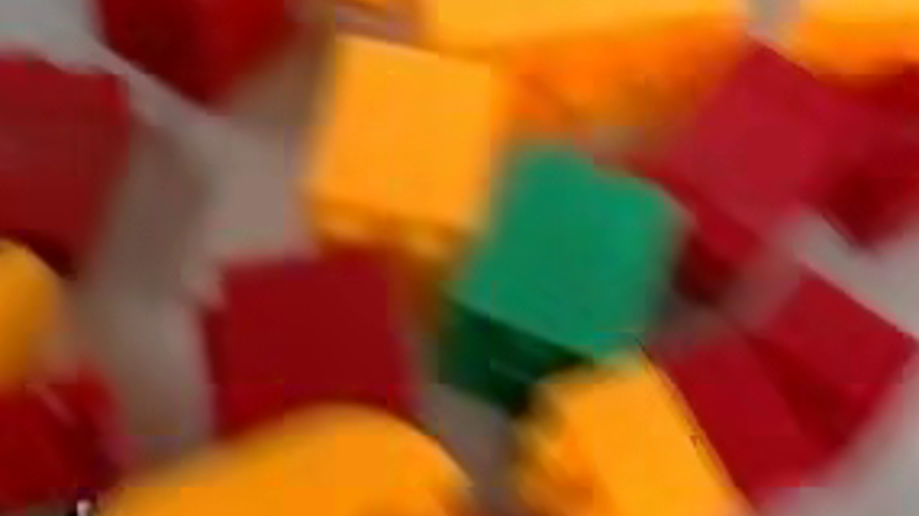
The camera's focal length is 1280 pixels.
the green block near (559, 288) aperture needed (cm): 3.0
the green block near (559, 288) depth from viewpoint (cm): 20.1
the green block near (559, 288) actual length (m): 0.043
